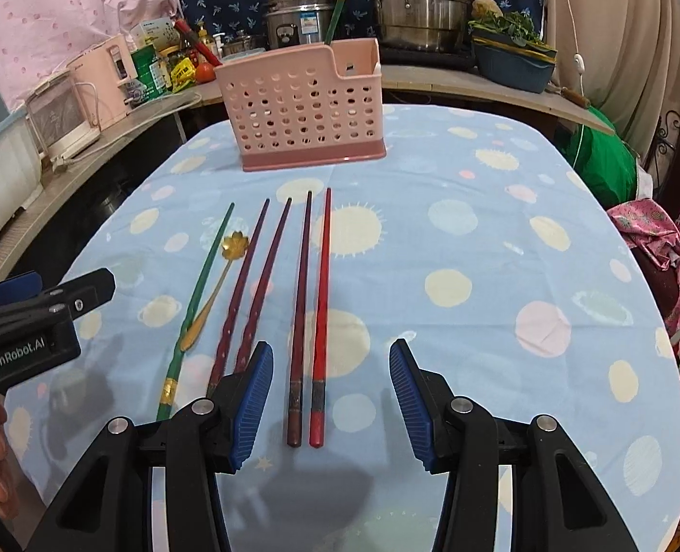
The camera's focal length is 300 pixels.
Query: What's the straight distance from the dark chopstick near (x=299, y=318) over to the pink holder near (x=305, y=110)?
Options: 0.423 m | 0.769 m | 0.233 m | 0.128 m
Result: 0.233 m
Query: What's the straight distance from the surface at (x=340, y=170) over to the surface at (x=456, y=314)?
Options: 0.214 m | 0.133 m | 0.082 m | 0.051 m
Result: 0.214 m
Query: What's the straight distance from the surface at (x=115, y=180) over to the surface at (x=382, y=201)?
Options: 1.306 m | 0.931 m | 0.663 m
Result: 0.663 m
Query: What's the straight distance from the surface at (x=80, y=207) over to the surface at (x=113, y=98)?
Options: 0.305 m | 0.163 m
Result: 0.305 m
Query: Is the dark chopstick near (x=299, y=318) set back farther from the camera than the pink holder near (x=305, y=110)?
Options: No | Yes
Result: No
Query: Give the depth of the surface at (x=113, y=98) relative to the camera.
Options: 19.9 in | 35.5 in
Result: 19.9 in
